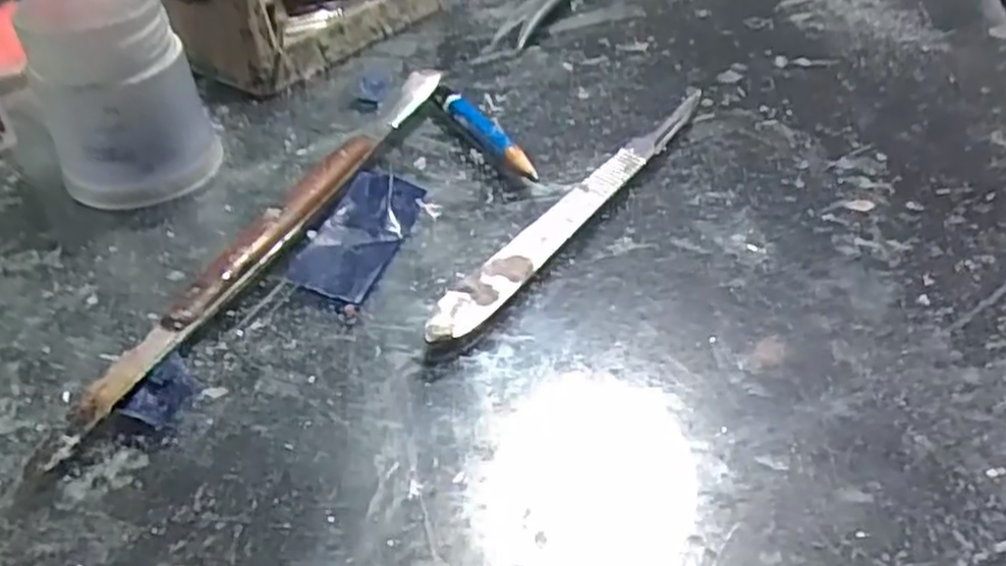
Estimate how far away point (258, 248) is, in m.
0.20
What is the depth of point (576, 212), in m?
0.22
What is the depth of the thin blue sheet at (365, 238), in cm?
20.9
